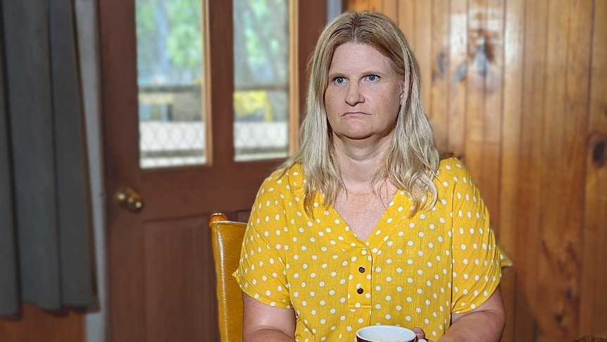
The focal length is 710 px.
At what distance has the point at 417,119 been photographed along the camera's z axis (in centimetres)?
141

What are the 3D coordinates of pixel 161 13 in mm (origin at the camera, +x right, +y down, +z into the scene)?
(-565, -625, 2836)

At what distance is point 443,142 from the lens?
2.44 meters

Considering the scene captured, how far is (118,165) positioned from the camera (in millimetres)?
2311

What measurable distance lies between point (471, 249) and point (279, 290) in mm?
376

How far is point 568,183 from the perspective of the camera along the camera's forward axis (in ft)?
6.61

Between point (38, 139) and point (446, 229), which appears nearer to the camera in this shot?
point (446, 229)

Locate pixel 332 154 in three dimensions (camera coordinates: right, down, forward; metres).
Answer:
(0.06, -0.03, 1.45)

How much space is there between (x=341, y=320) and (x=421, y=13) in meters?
1.43

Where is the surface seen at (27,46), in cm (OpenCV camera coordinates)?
(-80, -36, 205)

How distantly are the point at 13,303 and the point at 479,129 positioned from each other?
153 cm

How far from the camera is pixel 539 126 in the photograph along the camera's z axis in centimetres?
210

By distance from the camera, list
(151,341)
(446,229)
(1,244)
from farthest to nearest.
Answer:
1. (151,341)
2. (1,244)
3. (446,229)

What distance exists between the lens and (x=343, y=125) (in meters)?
1.34

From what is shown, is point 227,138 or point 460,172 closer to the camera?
point 460,172

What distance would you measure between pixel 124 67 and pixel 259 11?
1.90 feet

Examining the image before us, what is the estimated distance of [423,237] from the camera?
136 centimetres

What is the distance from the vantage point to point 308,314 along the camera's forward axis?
1.37 meters

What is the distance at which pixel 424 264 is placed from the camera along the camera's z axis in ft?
4.43

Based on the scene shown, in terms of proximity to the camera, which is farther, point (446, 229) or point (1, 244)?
point (1, 244)

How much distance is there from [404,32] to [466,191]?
4.21 ft

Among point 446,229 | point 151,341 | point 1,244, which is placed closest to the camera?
point 446,229

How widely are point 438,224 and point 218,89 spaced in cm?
127
